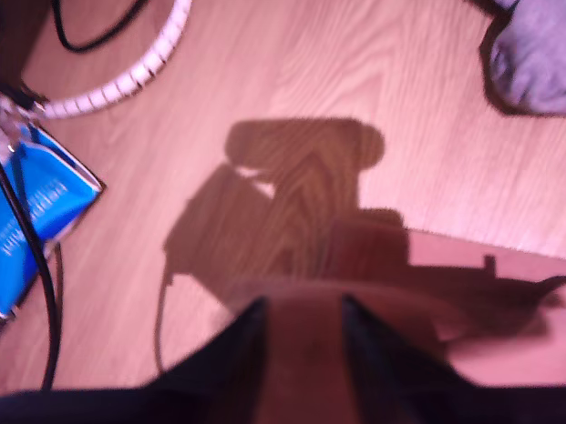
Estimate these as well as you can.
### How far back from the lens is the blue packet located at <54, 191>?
The blue packet located at <54, 191> sits about 288 mm away.

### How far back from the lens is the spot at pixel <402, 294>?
The spot at pixel <402, 294> sits about 224 mm away.

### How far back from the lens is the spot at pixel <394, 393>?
The spot at pixel <394, 393> sits about 81 mm away.

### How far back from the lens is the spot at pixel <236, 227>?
The spot at pixel <236, 227> sits about 268 mm away.

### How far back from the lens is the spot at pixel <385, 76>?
The spot at pixel <385, 76> sits about 246 mm away.

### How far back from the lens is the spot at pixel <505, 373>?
The spot at pixel <505, 373> sits about 207 mm away.

